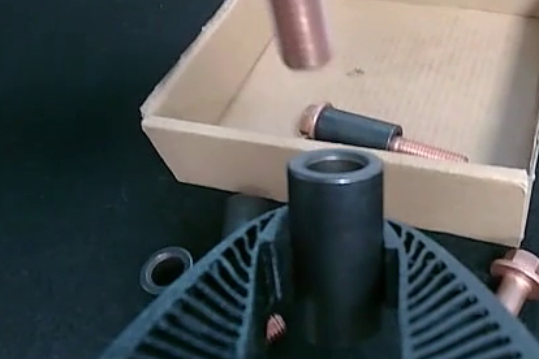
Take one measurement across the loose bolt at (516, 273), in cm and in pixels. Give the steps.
True size ≈ 1.8 cm
Opposite edges: (505, 256), (533, 300)
Apparent size = √((533 - 505)² + (300 - 256)²) = 52 px
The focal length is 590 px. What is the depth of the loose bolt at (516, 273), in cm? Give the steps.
Depth = focal length × true size / apparent size = 590 × 1.8 / 52 = 20.4 cm
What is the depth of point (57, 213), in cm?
27.0
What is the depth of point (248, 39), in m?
0.300
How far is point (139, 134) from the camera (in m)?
0.298
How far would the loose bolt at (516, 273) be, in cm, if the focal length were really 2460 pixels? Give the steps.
Depth = focal length × true size / apparent size = 2460 × 1.8 / 52 = 85.2 cm
